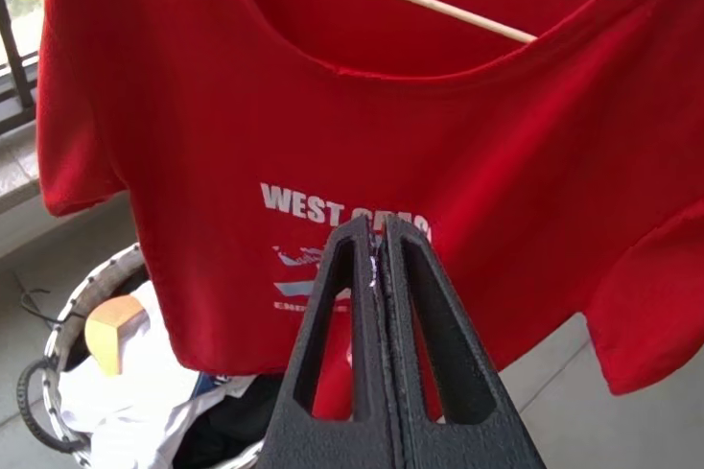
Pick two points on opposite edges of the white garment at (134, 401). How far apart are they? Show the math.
Physical size ≈ 18.4 cm
Edges: (86, 359), (180, 441)
Size in the image = sqrt((180 - 86)^2 + (441 - 359)^2) = 125 px
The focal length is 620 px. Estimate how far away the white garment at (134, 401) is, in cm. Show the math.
Depth = focal length * physical size / size in the image = 620 * 18.4 / 125 = 91.3 cm
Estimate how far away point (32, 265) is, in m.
1.244
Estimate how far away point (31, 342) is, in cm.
119.1
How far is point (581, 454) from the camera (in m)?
1.336
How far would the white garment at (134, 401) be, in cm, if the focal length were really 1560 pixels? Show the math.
Depth = focal length * physical size / size in the image = 1560 * 18.4 / 125 = 229.6 cm
